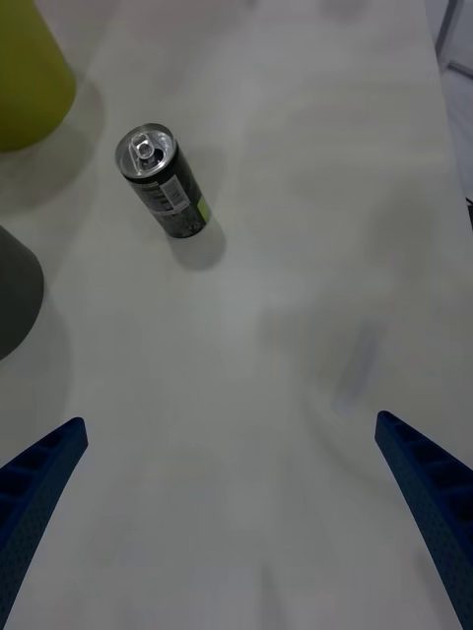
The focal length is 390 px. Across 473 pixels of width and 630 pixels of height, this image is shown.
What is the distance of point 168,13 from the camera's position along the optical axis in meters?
0.503

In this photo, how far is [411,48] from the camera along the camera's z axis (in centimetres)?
40.9

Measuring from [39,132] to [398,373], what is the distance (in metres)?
0.492

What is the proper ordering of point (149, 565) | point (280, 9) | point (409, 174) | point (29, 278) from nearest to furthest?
point (149, 565)
point (409, 174)
point (29, 278)
point (280, 9)

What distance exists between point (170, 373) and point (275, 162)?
24.0 centimetres

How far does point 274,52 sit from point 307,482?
462mm

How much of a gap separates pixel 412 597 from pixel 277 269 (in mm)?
275

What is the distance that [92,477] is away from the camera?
0.344m

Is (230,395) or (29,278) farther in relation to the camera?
(29,278)

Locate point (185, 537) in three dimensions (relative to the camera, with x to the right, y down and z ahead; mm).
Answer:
(-40, 180, 313)

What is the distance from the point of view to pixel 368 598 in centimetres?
27.7

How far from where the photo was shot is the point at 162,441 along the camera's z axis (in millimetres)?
340

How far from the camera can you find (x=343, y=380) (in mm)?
324

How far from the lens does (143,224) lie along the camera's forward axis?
16.23 inches

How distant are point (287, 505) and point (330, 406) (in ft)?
0.282

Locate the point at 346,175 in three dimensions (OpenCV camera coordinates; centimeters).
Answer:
(11.0, -14.0, 38.0)

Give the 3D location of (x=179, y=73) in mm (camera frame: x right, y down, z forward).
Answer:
(-68, -297, 468)

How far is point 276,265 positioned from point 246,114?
0.617 ft

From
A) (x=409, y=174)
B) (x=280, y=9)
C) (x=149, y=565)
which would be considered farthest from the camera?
(x=280, y=9)

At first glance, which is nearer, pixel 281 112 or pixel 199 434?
pixel 199 434

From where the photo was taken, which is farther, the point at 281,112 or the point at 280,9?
the point at 280,9

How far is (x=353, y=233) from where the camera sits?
0.361 metres

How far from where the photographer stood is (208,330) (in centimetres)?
36.2
